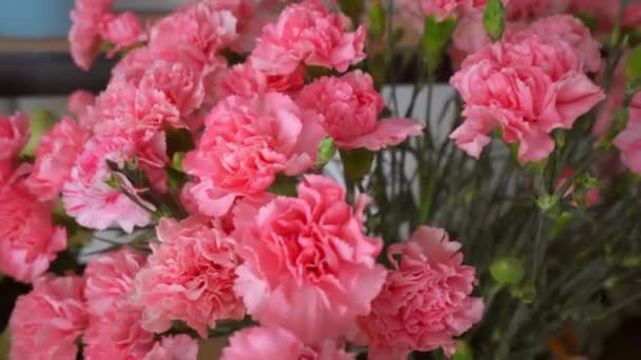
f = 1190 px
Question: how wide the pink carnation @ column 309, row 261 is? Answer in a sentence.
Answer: The real width of the pink carnation @ column 309, row 261 is roughly 5.8 cm.

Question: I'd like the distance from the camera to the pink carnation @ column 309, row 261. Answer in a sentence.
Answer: The distance between the lens and the pink carnation @ column 309, row 261 is 41.4 cm.

